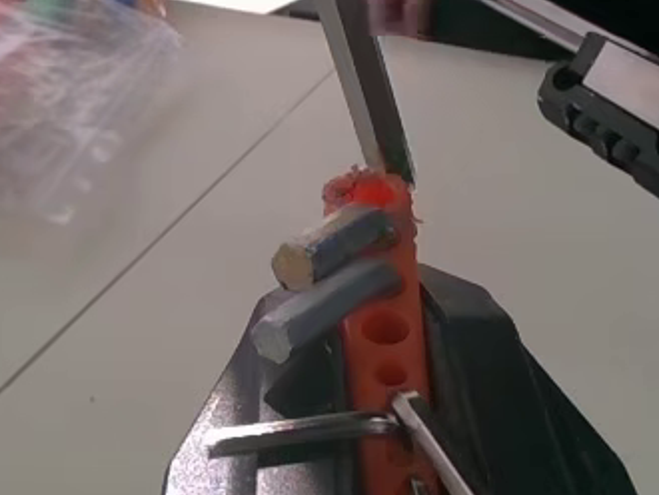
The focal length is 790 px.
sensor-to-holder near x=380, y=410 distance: 0.07 m.
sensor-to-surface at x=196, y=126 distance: 0.49 m.
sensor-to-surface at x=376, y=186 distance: 0.08 m.
